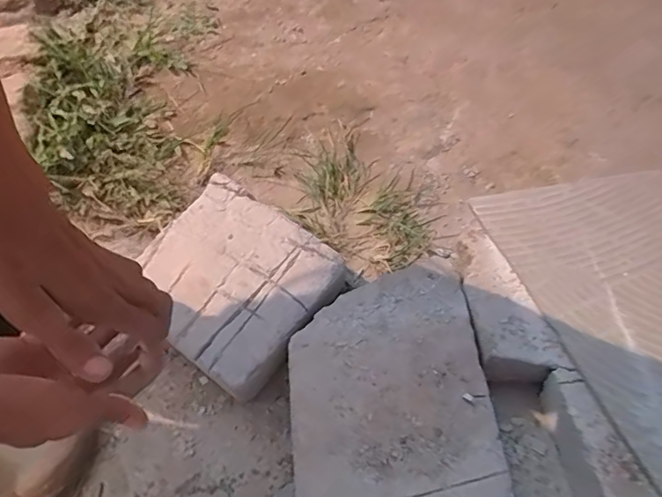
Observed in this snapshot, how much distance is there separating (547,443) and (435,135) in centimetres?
41.4

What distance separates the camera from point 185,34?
0.885 m

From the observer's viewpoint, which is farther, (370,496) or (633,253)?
(633,253)

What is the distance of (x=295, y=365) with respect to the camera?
539 mm

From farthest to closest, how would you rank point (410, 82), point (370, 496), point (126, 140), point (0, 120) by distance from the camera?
point (410, 82)
point (126, 140)
point (370, 496)
point (0, 120)

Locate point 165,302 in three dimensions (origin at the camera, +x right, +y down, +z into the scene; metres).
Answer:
(-0.133, 0.043, 0.414)

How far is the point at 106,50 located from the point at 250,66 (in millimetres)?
226

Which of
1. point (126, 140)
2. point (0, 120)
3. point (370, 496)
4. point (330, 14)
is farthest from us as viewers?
point (330, 14)

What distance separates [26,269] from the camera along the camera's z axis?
0.335m

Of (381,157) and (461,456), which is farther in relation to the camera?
(381,157)

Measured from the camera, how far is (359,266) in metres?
0.664

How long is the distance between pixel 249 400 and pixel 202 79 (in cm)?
50.8

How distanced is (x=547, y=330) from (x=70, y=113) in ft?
2.267

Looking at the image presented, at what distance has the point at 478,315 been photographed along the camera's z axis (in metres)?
0.543

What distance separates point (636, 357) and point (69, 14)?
963mm

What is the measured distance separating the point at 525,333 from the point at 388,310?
0.141 m

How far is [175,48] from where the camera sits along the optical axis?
840 mm

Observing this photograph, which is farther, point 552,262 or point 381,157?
point 381,157

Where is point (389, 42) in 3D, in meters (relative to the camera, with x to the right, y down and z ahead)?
(0.095, -0.334, 0.839)

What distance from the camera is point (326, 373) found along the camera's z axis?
52.9cm

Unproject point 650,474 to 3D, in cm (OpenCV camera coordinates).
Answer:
(27.8, 19.6, 44.8)

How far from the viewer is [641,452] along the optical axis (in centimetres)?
45.6

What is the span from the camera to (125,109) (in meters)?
0.766
